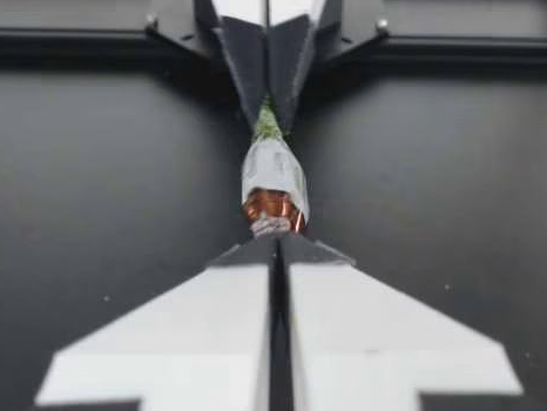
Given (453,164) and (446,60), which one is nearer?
(453,164)

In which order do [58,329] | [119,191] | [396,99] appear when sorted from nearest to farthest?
[58,329] < [119,191] < [396,99]

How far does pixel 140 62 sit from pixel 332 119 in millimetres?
170

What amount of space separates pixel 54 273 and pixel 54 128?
14.7 cm

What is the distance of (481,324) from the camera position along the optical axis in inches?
15.53

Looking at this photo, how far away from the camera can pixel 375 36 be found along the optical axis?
1.966ft

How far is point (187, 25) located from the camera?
0.608m

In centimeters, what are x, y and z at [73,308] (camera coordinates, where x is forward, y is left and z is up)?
(40.3, 10.7, -5.5)

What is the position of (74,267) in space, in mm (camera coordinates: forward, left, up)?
(427, 113, -35)

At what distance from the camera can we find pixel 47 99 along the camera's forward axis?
562 mm

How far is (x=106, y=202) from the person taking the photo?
47.1cm

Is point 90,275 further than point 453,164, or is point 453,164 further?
point 453,164

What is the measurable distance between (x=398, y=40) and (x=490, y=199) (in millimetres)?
192

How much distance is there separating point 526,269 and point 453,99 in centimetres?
18.1

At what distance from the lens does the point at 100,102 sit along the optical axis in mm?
559

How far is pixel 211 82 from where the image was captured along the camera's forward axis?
58.2 centimetres

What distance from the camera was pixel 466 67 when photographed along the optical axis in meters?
0.602

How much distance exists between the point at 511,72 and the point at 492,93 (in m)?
0.039

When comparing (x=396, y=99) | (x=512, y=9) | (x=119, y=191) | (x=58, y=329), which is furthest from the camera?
(x=512, y=9)

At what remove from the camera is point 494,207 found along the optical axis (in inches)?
18.42

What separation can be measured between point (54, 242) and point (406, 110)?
0.879 feet

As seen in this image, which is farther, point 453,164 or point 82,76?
point 82,76

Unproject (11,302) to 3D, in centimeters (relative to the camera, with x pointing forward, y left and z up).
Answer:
(40.7, 14.2, -5.2)
